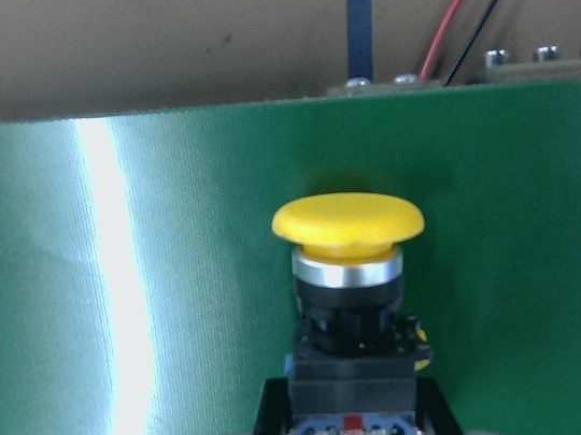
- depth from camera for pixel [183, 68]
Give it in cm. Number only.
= 21.7
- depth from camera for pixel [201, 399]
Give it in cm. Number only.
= 16.6
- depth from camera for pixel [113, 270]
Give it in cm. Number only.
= 16.0
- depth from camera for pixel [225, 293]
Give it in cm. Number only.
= 15.8
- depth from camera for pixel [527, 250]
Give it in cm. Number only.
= 14.7
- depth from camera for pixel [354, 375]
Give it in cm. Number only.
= 13.0
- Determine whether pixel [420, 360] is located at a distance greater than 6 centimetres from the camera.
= Yes
